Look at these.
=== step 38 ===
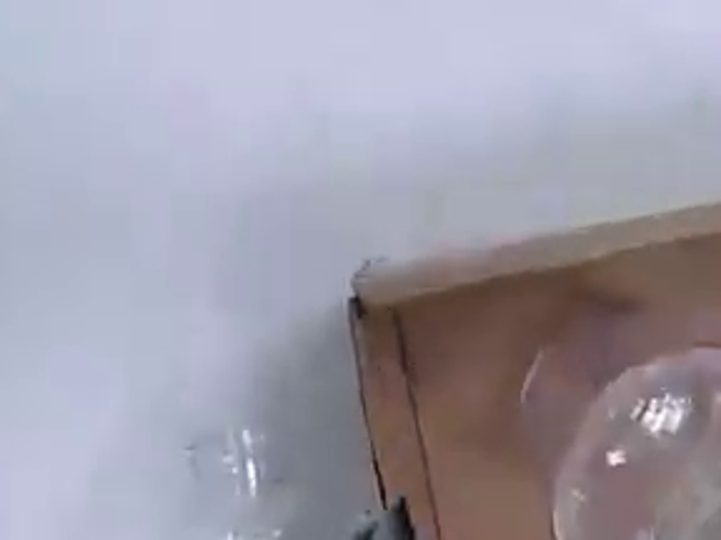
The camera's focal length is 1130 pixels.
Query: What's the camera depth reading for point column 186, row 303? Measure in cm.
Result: 22.7
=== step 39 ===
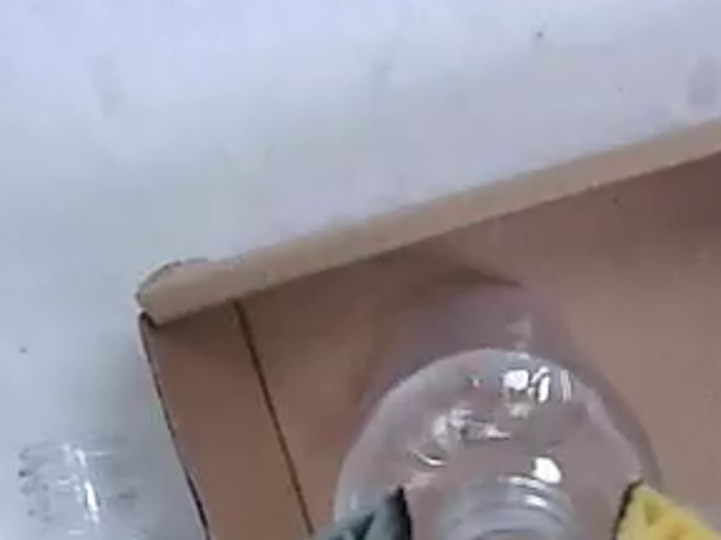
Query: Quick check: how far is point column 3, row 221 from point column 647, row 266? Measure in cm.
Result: 11.8
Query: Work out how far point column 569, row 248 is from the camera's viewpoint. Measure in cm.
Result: 20.7
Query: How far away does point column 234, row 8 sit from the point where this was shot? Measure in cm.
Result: 20.9
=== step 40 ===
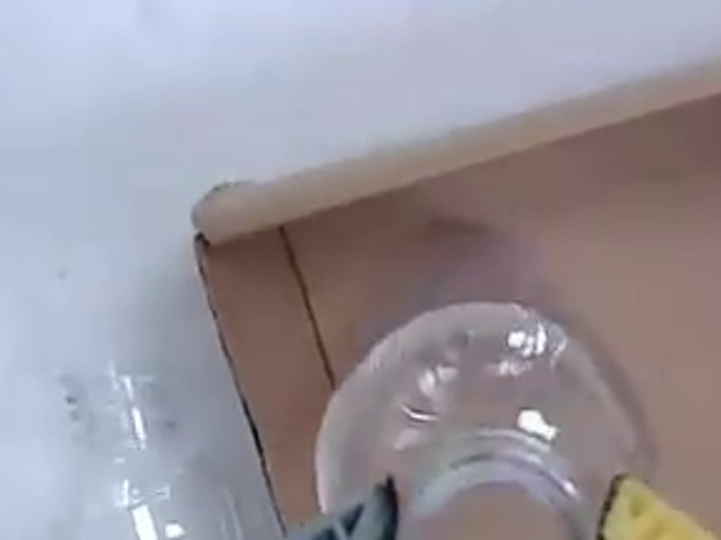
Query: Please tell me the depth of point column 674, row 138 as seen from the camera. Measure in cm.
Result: 19.5
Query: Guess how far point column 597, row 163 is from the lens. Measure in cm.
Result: 19.7
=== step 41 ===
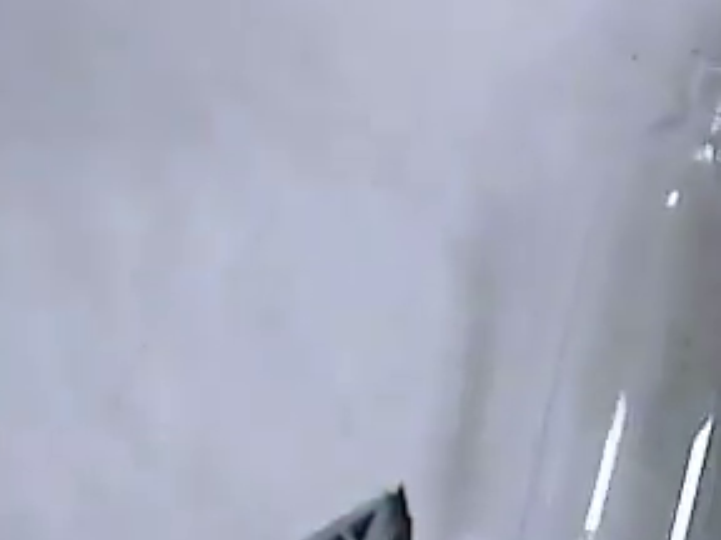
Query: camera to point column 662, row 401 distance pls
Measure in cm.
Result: 22.0
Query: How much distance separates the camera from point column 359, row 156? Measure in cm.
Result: 22.2
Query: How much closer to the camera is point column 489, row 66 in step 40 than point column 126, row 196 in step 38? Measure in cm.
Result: 3.1
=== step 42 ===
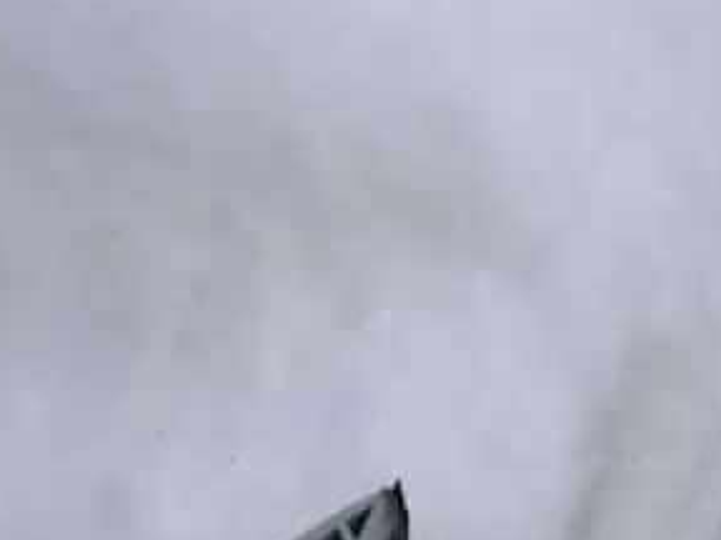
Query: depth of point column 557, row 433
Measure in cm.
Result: 17.2
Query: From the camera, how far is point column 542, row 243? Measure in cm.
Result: 17.3
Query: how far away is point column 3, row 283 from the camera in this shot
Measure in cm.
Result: 17.7
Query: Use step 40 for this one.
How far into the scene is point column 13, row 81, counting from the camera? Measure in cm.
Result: 20.5
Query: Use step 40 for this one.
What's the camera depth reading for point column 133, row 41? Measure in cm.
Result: 20.2
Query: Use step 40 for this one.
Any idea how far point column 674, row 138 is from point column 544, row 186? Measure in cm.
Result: 2.4
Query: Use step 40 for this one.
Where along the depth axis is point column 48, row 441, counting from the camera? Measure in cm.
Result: 21.6
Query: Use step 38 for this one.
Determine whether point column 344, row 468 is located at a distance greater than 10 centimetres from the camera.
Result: yes
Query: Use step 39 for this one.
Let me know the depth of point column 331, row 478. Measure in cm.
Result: 21.5
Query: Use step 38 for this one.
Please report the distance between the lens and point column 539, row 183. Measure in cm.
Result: 22.2
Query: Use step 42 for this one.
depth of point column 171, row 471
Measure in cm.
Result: 17.4
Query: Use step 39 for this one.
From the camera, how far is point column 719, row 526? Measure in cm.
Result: 21.0
